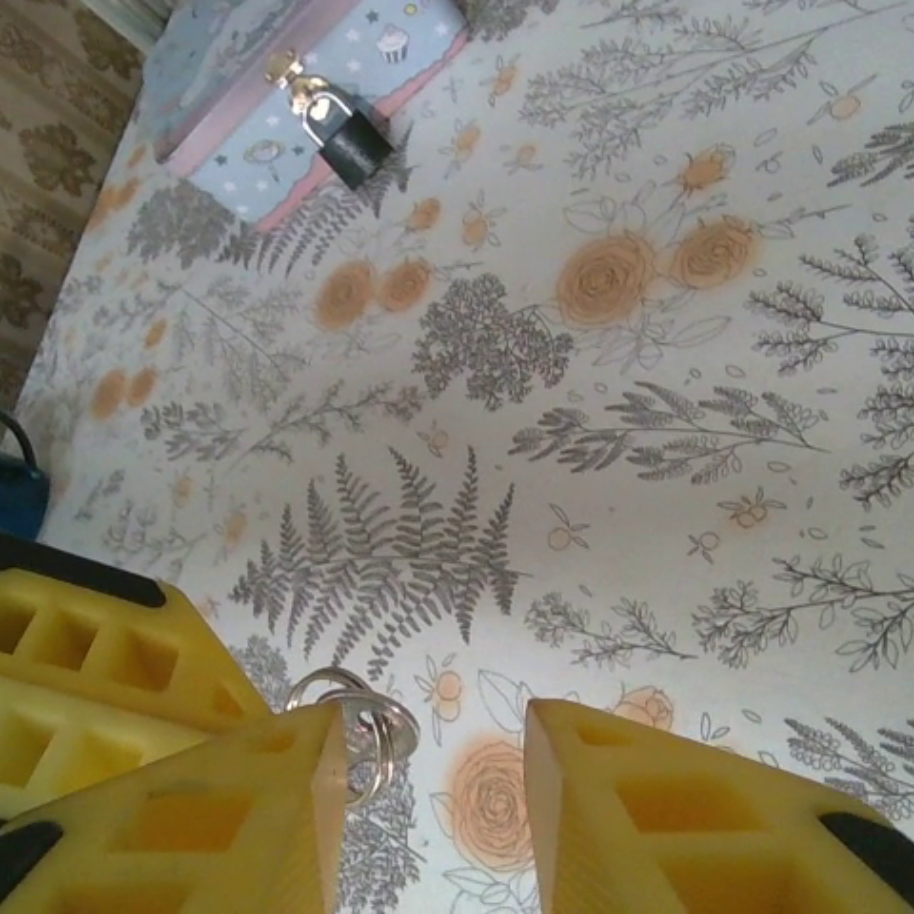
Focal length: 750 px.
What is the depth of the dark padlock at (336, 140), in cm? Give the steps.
Physical size ≈ 3.1 cm
Opposite edges: (320, 155), (364, 116)
Size in pixels = √((364 - 320)² + (155 - 116)²) = 59 px
Distance = focal length × physical size / size in pixels = 750 × 3.1 / 59 = 39.4 cm
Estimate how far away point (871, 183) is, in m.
0.240
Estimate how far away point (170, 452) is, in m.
0.434
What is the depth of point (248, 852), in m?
0.060
